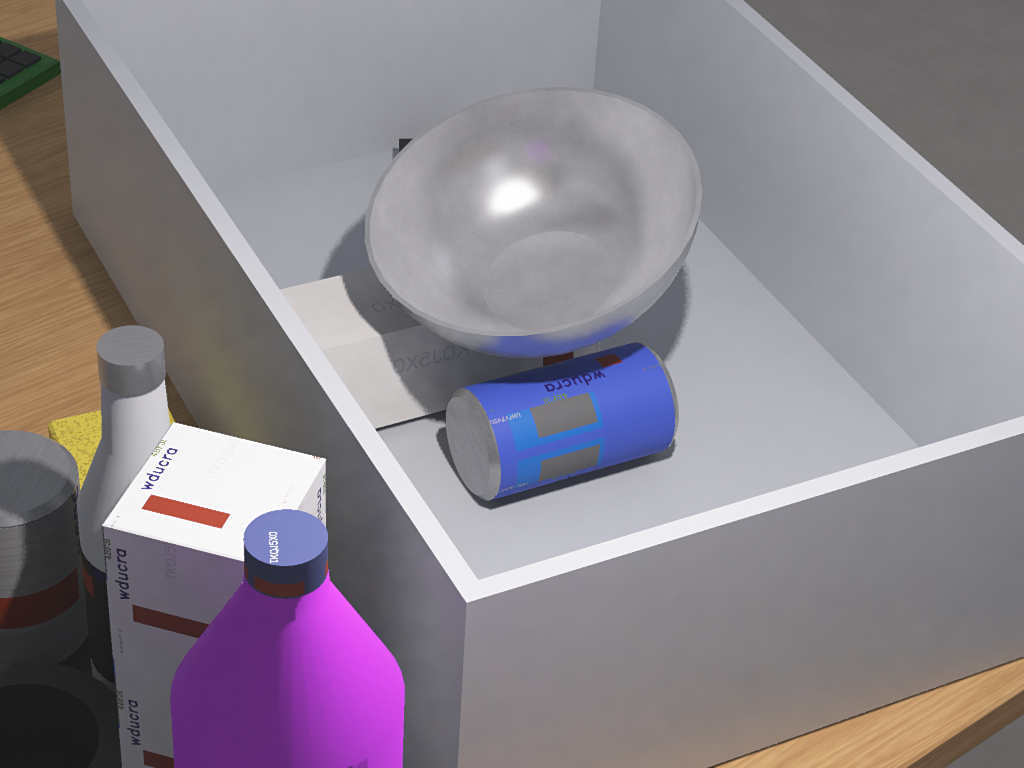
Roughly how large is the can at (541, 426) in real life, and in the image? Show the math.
Real size ≈ 13.4 cm
Edges: (450, 450), (675, 391)
Size in pixels = √((675 − 450)² + (450 − 391)²) = 233 px
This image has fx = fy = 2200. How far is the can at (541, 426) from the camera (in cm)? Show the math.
Distance from the camera = focal length × real size ÷ size in pixels = 2200 × 13.4 ÷ 233 = 126.5 cm
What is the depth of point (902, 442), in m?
1.328
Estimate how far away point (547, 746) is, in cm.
104.7
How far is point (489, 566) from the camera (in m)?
1.223
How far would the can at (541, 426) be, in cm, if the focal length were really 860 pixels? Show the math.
Distance from the camera = focal length × real size ÷ size in pixels = 860 × 13.4 ÷ 233 = 49.5 cm
